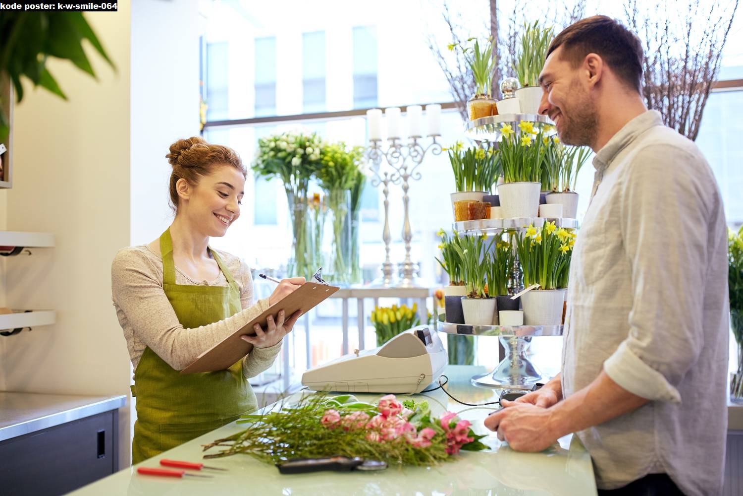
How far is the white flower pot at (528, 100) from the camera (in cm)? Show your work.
Endpoints: (528, 86), (528, 114)
True size ≈ 9.9 cm
Apparent size = 114 - 86 = 28 px
Focal length ≈ 610 px
Distance from the camera = focal length × true size / apparent size = 610 × 9.9 / 28 = 215.7 cm
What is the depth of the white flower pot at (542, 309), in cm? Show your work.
Endpoints: (521, 305), (563, 305)
True size ≈ 14.1 cm
Apparent size = 563 - 521 = 42 px
Distance from the camera = focal length × true size / apparent size = 610 × 14.1 / 42 = 204.8 cm
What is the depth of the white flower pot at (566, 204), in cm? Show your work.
Endpoints: (546, 202), (578, 202)
True size ≈ 11.7 cm
Apparent size = 578 - 546 = 32 px
Distance from the camera = focal length × true size / apparent size = 610 × 11.7 / 32 = 223.0 cm
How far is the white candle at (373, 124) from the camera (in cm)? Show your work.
Endpoints: (374, 108), (374, 141)
True size ≈ 19.5 cm
Apparent size = 141 - 108 = 33 px
Distance from the camera = focal length × true size / apparent size = 610 × 19.5 / 33 = 360.5 cm
